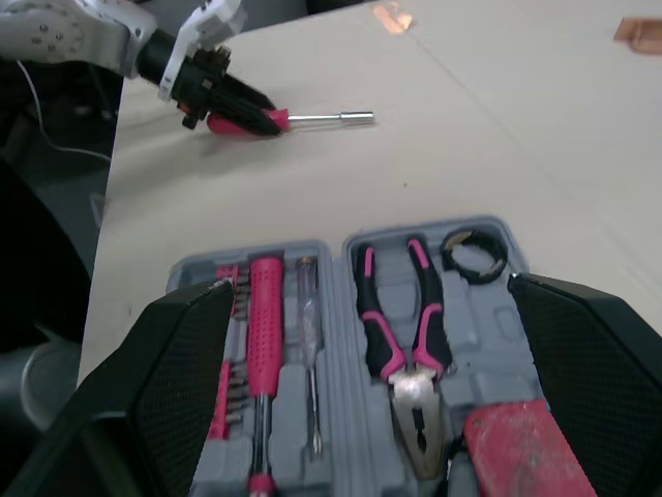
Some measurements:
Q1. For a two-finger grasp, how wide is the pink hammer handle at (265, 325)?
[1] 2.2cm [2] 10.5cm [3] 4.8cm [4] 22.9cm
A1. 1

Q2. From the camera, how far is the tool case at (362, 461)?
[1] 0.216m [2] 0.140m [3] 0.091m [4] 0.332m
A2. 1

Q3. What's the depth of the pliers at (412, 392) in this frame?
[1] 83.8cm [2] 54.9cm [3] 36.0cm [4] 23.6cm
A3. 4

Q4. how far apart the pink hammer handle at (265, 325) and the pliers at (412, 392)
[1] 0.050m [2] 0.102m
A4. 2

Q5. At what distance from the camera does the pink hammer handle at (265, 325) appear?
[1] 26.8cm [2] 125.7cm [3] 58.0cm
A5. 1

